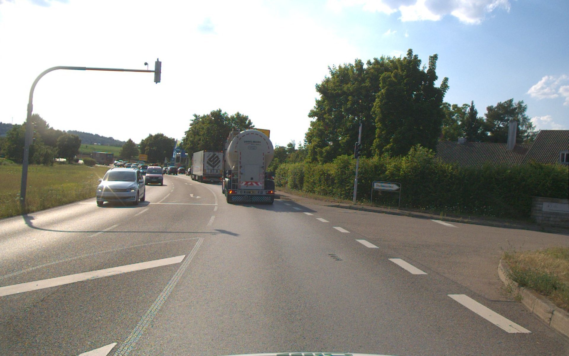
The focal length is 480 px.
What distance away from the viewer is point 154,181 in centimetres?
4808

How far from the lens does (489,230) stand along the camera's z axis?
60.7ft

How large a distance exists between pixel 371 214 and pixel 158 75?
37.0 ft

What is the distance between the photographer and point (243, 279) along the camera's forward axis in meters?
7.20

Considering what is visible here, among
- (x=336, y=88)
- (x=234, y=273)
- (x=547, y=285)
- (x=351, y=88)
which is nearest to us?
(x=547, y=285)

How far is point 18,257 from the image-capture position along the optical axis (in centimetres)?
875

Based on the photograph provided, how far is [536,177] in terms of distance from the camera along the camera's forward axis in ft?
81.3

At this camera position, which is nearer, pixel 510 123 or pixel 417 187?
pixel 417 187

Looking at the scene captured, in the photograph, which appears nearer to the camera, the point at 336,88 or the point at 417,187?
the point at 417,187

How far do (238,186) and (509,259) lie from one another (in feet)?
57.5

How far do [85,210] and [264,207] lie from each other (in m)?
8.01

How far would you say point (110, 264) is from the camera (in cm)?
815

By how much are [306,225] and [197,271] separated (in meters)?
7.93

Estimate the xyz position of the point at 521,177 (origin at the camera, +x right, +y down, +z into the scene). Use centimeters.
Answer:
(1195, 11, 2459)

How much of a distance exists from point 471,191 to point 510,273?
64.1ft

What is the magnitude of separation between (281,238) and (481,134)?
65830 millimetres

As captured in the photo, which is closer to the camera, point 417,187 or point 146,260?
point 146,260

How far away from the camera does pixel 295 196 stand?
31.1m

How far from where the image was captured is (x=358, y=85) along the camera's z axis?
3683 centimetres

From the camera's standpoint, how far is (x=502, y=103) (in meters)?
70.8

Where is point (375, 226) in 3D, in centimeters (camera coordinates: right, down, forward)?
(286, 163, 1590)

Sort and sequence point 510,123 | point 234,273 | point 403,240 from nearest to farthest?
1. point 234,273
2. point 403,240
3. point 510,123

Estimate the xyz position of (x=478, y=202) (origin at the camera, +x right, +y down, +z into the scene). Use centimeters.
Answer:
(983, 137, 2485)
